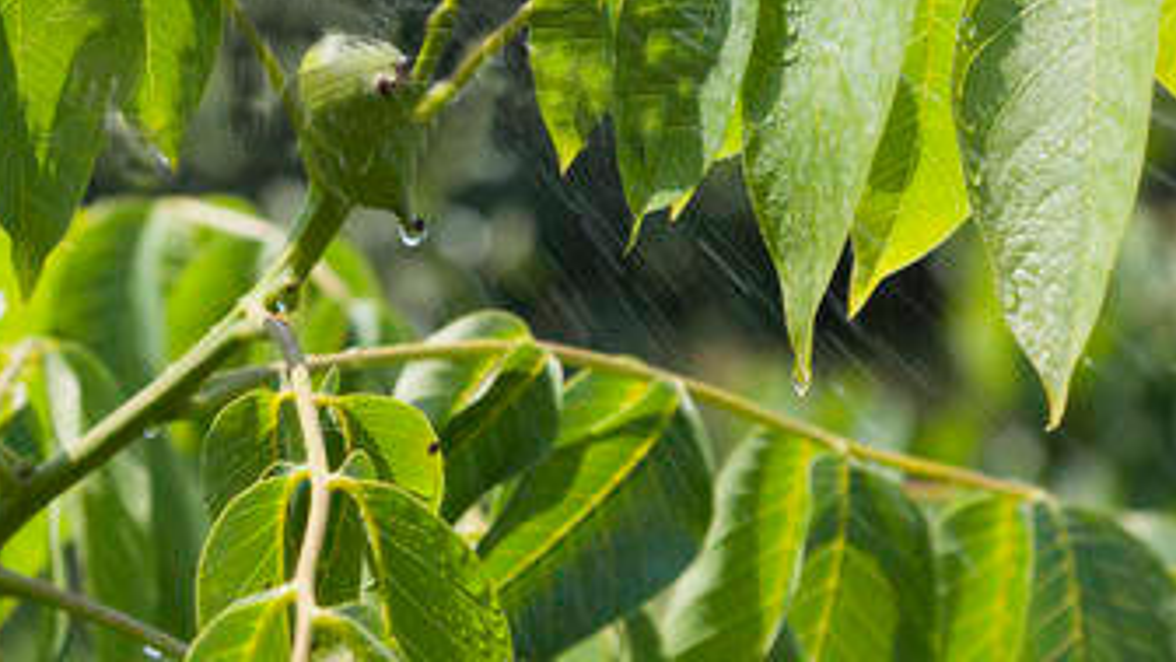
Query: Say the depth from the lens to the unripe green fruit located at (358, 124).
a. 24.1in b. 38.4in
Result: a. 24.1in
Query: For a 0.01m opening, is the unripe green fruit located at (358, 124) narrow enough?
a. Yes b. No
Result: b. No
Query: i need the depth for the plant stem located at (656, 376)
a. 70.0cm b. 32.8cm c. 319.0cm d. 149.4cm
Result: a. 70.0cm
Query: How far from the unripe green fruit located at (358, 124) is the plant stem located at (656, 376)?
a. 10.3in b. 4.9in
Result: b. 4.9in
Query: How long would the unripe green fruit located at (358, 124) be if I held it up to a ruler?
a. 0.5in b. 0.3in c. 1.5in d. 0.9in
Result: c. 1.5in
